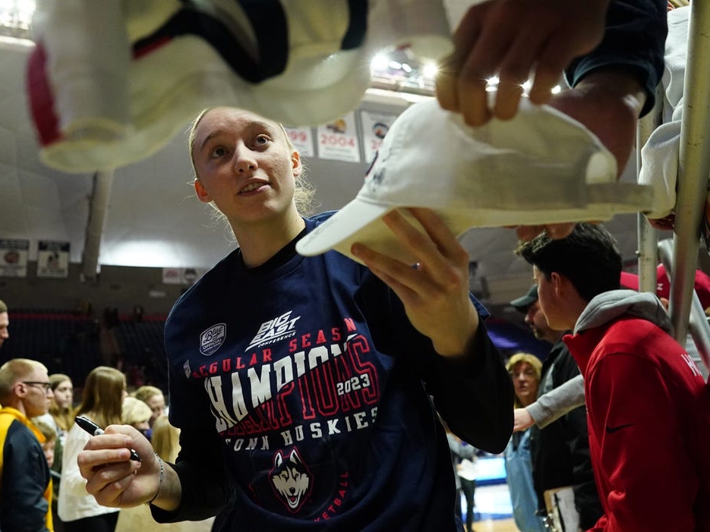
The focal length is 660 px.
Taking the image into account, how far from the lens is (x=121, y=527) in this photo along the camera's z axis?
302 cm

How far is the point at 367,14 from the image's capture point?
39 cm

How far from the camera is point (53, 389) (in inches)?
197

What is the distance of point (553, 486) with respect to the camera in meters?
2.46

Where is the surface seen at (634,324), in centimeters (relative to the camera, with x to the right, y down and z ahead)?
(50, 10, 117)

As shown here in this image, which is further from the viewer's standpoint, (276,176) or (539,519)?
(539,519)

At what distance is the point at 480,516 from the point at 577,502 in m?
5.08

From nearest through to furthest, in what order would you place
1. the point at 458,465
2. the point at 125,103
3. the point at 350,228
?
the point at 125,103, the point at 350,228, the point at 458,465

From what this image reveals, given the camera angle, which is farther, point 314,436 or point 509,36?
point 314,436

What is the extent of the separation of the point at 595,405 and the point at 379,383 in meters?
0.48

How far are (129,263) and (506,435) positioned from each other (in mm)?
14183

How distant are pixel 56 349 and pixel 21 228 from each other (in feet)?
8.01

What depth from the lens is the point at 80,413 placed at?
13.5 ft

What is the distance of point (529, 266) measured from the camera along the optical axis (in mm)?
14508

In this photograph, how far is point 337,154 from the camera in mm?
8654

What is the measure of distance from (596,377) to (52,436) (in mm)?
3977

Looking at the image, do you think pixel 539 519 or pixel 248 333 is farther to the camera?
pixel 539 519

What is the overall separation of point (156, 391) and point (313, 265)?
16.0ft

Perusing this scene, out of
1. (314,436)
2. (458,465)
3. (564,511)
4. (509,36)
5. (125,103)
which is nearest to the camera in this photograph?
(125,103)

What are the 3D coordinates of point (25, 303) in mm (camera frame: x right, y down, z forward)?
(-6936, 783, 13729)

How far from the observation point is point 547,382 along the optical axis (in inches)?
102

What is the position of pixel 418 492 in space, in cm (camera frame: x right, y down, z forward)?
(8, 30, 87)

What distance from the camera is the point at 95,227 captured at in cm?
1139
